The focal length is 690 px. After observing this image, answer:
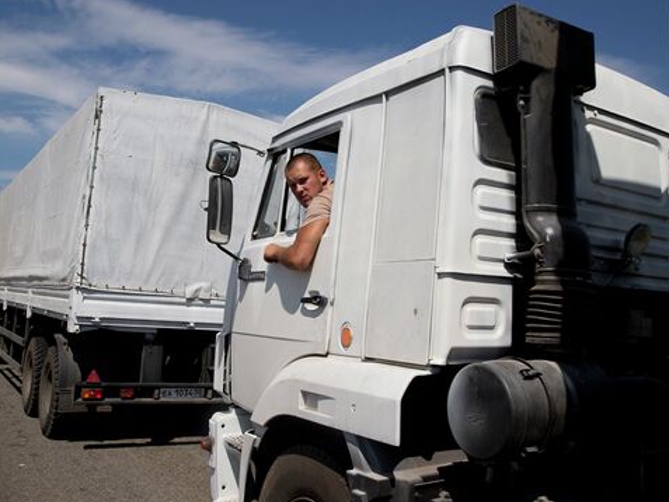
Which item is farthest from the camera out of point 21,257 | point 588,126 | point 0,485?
point 21,257

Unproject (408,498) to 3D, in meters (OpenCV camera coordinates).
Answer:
(0.26, 0.88, 2.45)

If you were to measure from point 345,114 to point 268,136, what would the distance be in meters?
4.70

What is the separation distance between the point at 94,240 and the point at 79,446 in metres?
2.14

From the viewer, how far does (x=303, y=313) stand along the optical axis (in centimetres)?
330

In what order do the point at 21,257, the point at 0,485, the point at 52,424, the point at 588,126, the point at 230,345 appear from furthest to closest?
the point at 21,257
the point at 52,424
the point at 0,485
the point at 230,345
the point at 588,126

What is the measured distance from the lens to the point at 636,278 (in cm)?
317

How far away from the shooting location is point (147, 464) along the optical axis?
640cm

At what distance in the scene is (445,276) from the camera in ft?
8.49

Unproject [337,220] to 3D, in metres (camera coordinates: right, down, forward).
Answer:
(0.01, -0.14, 3.20)

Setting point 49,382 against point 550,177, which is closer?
point 550,177

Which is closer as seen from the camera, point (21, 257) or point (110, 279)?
point (110, 279)

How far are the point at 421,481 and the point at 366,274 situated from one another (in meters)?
0.89

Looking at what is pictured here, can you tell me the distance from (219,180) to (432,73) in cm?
144

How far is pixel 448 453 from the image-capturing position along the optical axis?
2.71 m

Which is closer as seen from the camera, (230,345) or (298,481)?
(298,481)

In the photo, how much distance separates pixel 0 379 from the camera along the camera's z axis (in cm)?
1160

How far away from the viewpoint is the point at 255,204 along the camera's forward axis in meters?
4.01

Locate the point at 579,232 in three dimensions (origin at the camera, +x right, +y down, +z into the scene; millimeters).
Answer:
(944, -73, 2706)

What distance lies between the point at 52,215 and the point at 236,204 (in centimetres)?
264

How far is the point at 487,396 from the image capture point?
2.32m

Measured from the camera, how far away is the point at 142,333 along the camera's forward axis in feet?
23.1

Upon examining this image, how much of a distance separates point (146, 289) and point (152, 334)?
0.50 metres
